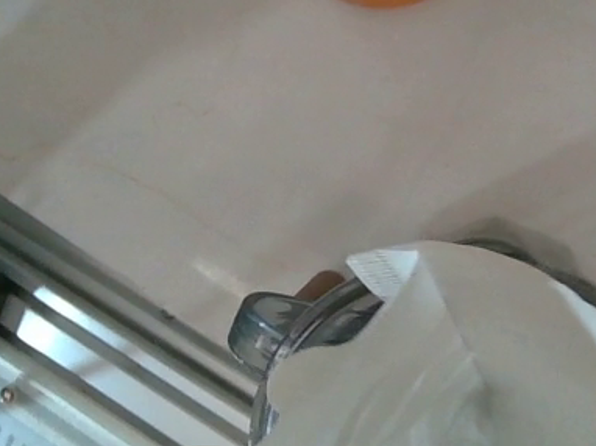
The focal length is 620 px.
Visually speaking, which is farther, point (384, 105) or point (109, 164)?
point (109, 164)

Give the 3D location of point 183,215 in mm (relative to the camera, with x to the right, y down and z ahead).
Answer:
(-63, -3, 351)

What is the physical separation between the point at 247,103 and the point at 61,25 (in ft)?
0.407

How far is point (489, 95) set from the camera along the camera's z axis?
0.290m

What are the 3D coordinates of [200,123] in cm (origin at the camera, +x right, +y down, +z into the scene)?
(-5.2, -5.3, 34.4)

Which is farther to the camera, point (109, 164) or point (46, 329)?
point (46, 329)

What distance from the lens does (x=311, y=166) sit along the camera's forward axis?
323mm

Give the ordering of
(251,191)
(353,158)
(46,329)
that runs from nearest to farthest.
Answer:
1. (353,158)
2. (251,191)
3. (46,329)

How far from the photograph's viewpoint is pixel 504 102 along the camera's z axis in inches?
11.33

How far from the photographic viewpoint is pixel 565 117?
27.9cm

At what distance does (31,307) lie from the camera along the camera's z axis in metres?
0.393

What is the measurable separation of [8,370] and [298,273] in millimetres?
206

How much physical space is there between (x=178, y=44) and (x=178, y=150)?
0.187 ft

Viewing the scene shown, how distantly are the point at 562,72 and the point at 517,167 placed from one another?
0.158 feet

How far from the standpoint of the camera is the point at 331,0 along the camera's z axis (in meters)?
0.315

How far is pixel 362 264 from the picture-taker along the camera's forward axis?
0.419 ft

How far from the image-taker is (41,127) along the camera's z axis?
14.97 inches

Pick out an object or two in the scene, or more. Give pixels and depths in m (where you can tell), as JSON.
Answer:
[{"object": "white paper coffee filter", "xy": [492, 415]}, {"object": "metal rail", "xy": [55, 275], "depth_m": 0.384}]
